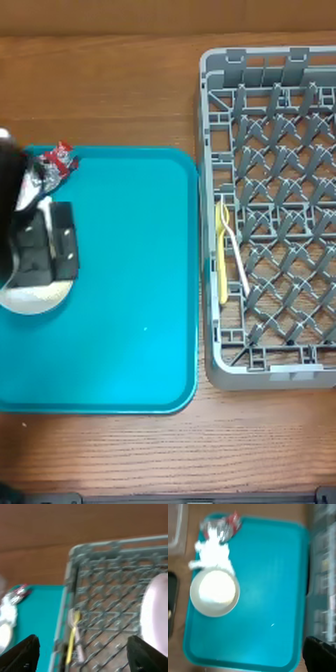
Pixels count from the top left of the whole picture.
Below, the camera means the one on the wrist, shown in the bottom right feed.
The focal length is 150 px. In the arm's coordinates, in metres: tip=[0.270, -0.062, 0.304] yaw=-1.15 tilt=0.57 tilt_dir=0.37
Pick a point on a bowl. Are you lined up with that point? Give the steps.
Bowl: at (215, 592)
Where the gripper would land: (227, 614)
Offset right in the picture ≈ -0.033 m
Offset up in the picture ≈ 0.056 m
Picture right, in the arm's axes = (cos(yaw), sin(yaw)) = (cos(-1.15), sin(-1.15)) = (0.408, -0.913)
Picture up, in the arm's axes = (-sin(yaw), cos(yaw)) = (0.913, 0.408)
Move = offset right × picture right + offset up × picture up = -0.033 × (0.408, -0.913) + 0.056 × (0.913, 0.408) = (0.038, 0.053) m
Target = tip + move = (0.270, -0.062) + (0.038, 0.053) = (0.308, -0.009) m
Length of the move = √(0.038² + 0.053²) = 0.065 m
Lined up (within 0.02 m)? 0.065 ≥ 0.02, so no
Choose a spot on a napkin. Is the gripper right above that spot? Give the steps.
Napkin: at (212, 553)
Where the gripper would land: (227, 614)
Offset right in the picture ≈ -0.039 m
Offset up in the picture ≈ 0.158 m
Picture right, in the arm's axes = (cos(yaw), sin(yaw)) = (cos(-1.15), sin(-1.15)) = (0.408, -0.913)
Picture up, in the arm's axes = (-sin(yaw), cos(yaw)) = (0.913, 0.408)
Move = offset right × picture right + offset up × picture up = -0.039 × (0.408, -0.913) + 0.158 × (0.913, 0.408) = (0.128, 0.100) m
Target = tip + move = (0.270, -0.062) + (0.128, 0.100) = (0.398, 0.038) m
Length of the move = √(0.128² + 0.100²) = 0.162 m
Lined up (within 0.02 m)? 0.162 ≥ 0.02, so no
